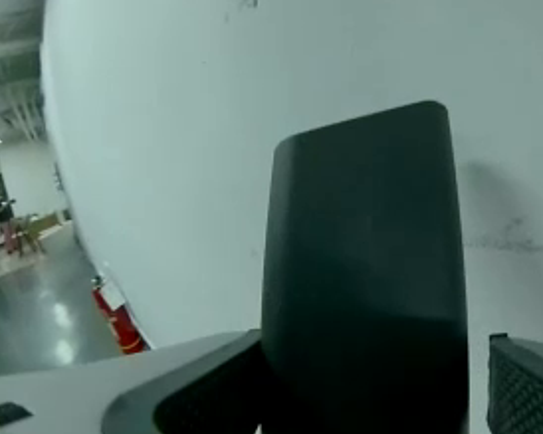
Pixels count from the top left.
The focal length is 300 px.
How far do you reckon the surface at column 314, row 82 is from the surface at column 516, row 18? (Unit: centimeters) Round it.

About 11 centimeters.

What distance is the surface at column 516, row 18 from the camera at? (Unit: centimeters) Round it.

About 7 centimeters.

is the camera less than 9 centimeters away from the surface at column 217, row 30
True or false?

False.

